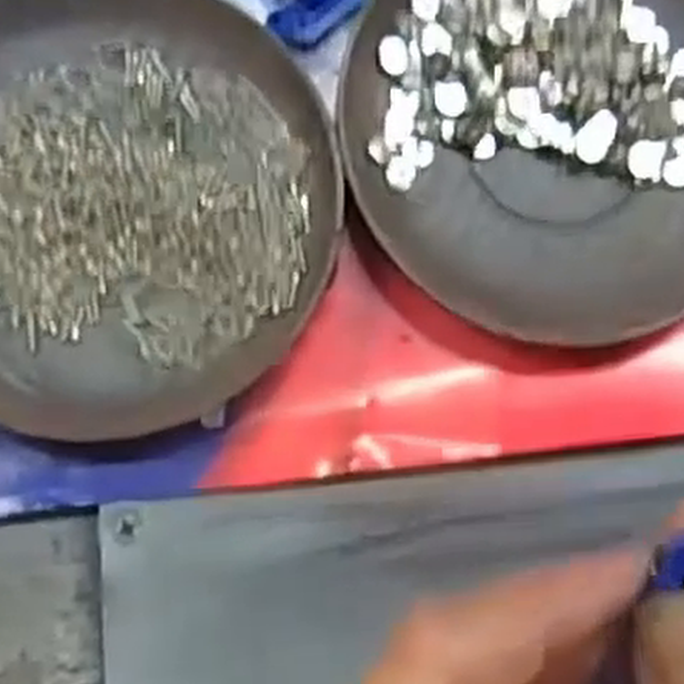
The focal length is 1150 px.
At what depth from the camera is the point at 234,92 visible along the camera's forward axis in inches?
11.69

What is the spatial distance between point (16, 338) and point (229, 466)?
6.1 centimetres

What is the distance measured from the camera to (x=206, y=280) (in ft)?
0.95

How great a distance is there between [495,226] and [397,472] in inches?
2.71

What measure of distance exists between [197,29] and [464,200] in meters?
0.08

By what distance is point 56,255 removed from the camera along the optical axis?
11.45 inches

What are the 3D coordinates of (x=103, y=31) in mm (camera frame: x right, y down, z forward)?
(-61, -80, 298)

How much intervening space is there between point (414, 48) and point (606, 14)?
5.3cm

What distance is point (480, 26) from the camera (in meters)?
0.30

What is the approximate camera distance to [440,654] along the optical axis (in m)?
0.18

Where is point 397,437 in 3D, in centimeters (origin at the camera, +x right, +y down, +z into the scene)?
(1.4, 2.4, 29.0)

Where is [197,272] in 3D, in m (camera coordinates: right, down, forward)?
(-0.036, -0.017, 0.291)

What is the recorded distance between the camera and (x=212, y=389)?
0.29m

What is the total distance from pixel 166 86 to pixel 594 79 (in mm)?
111

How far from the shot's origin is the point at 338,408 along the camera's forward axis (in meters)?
0.29

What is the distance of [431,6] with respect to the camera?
0.975 feet

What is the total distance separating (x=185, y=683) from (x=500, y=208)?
0.472 feet

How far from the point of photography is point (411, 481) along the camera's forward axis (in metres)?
0.29
